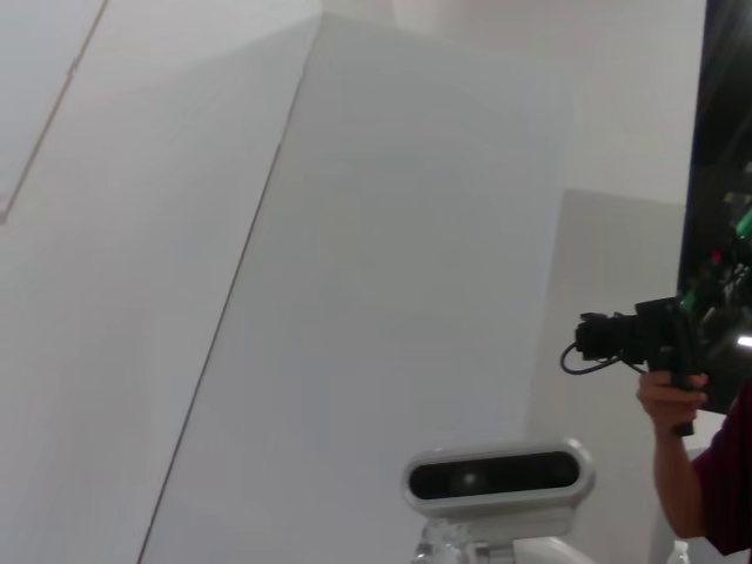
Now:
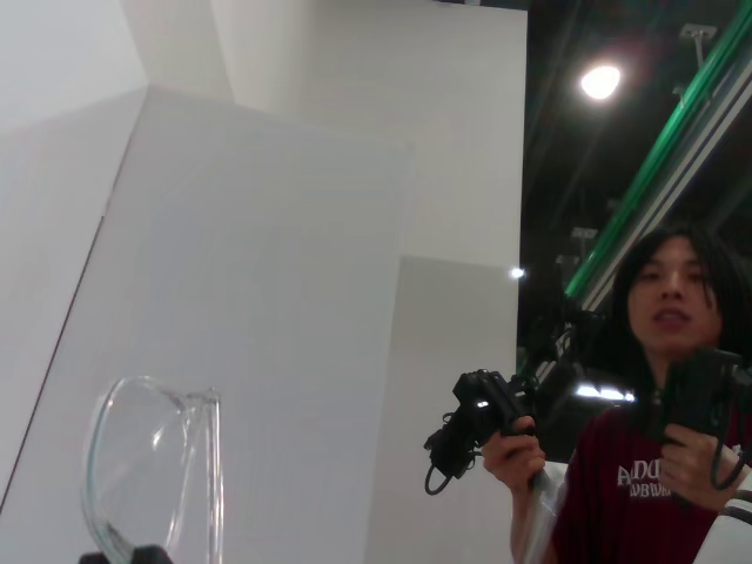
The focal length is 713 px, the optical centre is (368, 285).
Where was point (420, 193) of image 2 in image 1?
[580, 123]
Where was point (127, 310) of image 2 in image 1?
[301, 231]
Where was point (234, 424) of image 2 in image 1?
[395, 342]
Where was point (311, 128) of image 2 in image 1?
[480, 54]
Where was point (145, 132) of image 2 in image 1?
[319, 59]
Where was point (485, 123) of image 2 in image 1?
[659, 47]
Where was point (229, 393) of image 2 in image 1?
[391, 313]
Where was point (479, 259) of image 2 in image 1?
[642, 194]
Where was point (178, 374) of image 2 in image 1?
[345, 292]
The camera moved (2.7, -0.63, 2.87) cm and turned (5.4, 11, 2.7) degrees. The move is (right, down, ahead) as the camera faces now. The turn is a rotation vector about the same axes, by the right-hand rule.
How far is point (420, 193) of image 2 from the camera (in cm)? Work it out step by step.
Same point in image 1: (580, 123)
Lens distortion: small
Corrected for the turn = (580, 123) rotated by (-5.4, -11, -2.7) degrees = (429, 191)
Parallax in x = 429 - 420 = 9 px, too small to triangulate
Depth by eye ≈ 224.7 cm
